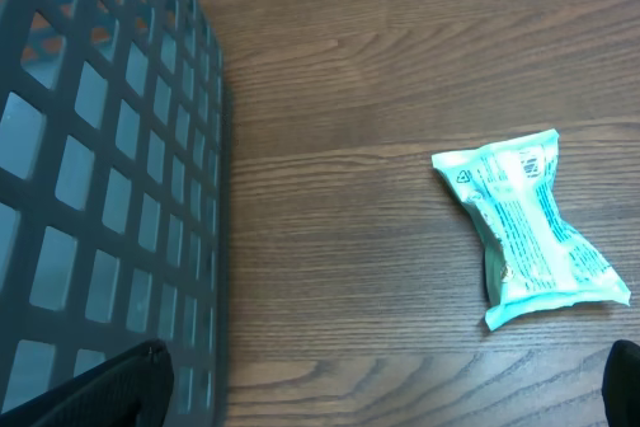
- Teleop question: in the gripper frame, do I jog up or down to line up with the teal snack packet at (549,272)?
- Down
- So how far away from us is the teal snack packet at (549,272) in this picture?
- 23.5 cm
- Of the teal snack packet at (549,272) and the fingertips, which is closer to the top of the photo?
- The teal snack packet at (549,272)
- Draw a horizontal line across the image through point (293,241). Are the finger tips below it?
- Yes
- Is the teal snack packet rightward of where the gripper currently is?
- Yes
